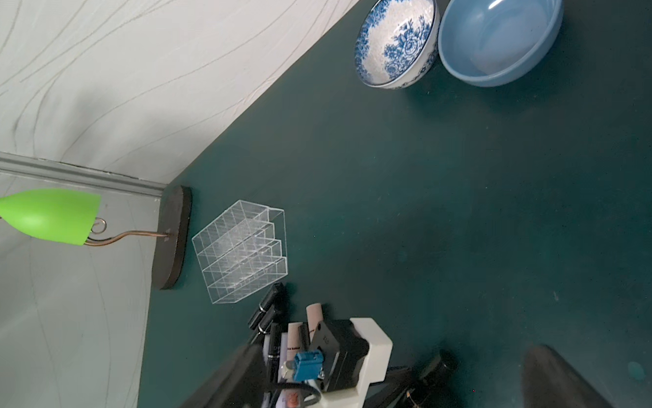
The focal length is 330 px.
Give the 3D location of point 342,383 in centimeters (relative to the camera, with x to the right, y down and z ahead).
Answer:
(1.5, 12.4, 25.8)

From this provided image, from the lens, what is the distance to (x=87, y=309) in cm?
84.9

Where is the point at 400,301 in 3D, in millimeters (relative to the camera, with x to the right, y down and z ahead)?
(82, 95, 349)

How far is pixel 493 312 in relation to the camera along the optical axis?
274 mm

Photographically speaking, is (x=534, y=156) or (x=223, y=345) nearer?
(x=534, y=156)

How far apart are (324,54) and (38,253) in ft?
2.401

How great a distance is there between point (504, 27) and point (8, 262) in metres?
0.976

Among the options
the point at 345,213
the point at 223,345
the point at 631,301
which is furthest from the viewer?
the point at 223,345

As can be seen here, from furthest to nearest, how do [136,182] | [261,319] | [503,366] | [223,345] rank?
1. [136,182]
2. [223,345]
3. [261,319]
4. [503,366]

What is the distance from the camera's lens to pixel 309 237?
0.481 metres

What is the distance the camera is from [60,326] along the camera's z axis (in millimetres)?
816

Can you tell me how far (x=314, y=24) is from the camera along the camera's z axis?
1.875ft

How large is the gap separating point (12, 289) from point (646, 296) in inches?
39.96

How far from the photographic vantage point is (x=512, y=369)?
0.256 m

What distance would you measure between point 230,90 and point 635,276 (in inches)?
27.24

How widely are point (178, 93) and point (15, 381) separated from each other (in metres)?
0.579

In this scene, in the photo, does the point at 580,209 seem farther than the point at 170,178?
No

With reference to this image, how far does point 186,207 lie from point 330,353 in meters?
0.636

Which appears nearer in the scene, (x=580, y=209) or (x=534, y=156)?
(x=580, y=209)

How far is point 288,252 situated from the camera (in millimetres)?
511

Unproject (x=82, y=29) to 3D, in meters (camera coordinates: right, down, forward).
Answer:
(-0.370, -0.256, 0.575)

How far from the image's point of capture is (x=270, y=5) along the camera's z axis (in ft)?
1.787

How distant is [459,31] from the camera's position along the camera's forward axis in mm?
320
